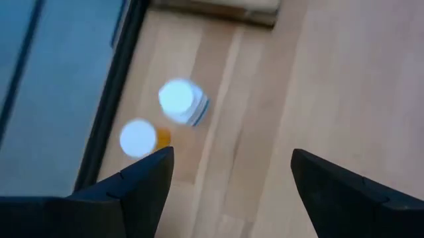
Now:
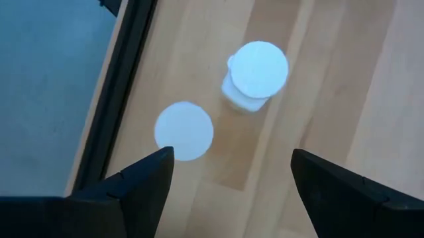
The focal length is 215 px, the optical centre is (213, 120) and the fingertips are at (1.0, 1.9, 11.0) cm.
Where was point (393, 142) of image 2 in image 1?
[307, 141]
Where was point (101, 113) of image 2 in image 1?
[94, 131]
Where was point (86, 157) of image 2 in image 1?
[82, 168]
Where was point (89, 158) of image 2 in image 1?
[85, 168]
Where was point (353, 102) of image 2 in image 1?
[273, 112]
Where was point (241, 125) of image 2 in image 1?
[190, 136]
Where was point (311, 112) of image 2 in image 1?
[242, 123]
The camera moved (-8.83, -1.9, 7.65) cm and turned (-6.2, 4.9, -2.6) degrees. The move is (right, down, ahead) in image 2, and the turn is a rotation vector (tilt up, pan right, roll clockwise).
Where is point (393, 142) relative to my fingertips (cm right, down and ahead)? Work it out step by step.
In image 1: (307, 141)
Lens distortion: small
Without the rotation = (307, 141) rotated by (6.2, -4.9, 2.6) degrees = (285, 121)
Shift in x = 285 - 393 = -108 px
Pixels from centre = 285 - 213 = 72 px
Depth = (focal length * move right - pixels from centre * move ahead) / shift = (215 * (-8.83) - 72 * 7.65) / (-108) = (-1898.45 - 550.8) / (-108) = -2449.25 / (-108) = 22.7 cm
Right of the camera: about 19.2 cm
Down from the camera: about 2.3 cm
Offset = (right, down, depth) - fingertips = (19.2, 2.3, 22.7) - (1.0, 1.9, 11.0) = (18.2, 0.4, 11.7) cm
Is that point where the fingertips would close? no
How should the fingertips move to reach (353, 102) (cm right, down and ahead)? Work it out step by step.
In image 1: (273, 112)
Lens distortion: small
Without the rotation = (273, 112) rotated by (6.2, -4.9, 2.6) degrees = (255, 91)
Shift in x = 255 - 353 = -98 px
Pixels from centre = 255 - 213 = 42 px
Depth = (focal length * move right - pixels from centre * move ahead) / shift = (215 * (-8.83) - 42 * 7.65) / (-98) = (-1898.45 - 321.3) / (-98) = -2219.75 / (-98) = 22.7 cm
Right of the camera: about 14.9 cm
Down from the camera: about -2.0 cm
Offset = (right, down, depth) - fingertips = (14.9, -2.0, 22.7) - (1.0, 1.9, 11.0) = (13.9, -3.9, 11.7) cm
Is that point where the fingertips would close? no
